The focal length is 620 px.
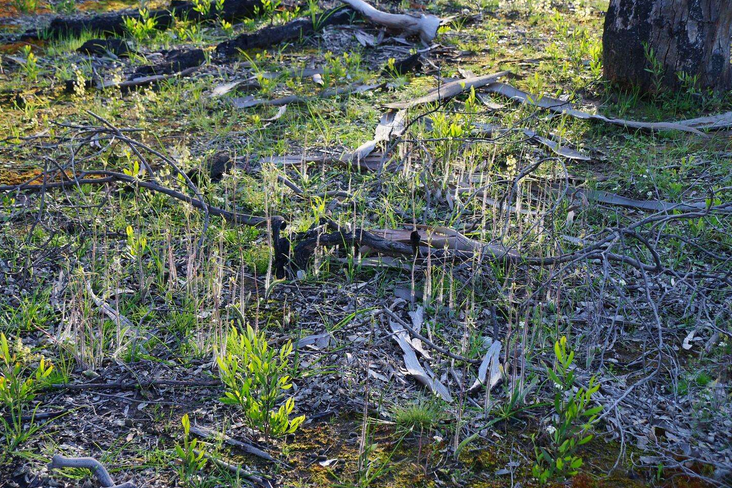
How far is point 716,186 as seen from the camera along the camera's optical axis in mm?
4367

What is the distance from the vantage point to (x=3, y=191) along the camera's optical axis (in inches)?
181

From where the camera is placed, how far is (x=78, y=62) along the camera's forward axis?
282 inches

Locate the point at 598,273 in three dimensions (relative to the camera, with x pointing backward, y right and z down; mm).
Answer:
(-3754, 1407, 176)

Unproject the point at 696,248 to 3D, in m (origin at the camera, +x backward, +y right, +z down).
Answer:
(-3.91, 2.08, 0.03)

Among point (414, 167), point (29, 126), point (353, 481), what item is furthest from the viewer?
point (29, 126)

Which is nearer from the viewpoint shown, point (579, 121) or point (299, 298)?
point (299, 298)

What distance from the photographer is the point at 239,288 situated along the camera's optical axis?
3756 mm

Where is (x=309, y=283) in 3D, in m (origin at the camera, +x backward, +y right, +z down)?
(-3.83, -0.35, 0.24)

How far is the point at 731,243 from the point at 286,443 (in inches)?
116

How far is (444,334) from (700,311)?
1333 mm

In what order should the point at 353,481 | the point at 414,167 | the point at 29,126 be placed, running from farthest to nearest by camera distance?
the point at 29,126
the point at 414,167
the point at 353,481

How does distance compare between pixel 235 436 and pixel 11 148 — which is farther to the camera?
pixel 11 148

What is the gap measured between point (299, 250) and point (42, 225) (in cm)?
182

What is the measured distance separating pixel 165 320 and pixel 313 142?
2493 mm

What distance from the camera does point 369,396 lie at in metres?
3.00

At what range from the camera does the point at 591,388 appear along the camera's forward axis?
2.56 meters

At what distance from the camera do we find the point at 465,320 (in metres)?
3.18

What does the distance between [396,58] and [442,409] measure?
5.34 meters

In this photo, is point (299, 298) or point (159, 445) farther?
point (299, 298)

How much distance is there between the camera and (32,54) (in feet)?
22.4

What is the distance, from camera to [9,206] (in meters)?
4.53

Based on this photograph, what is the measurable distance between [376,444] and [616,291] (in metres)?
1.81
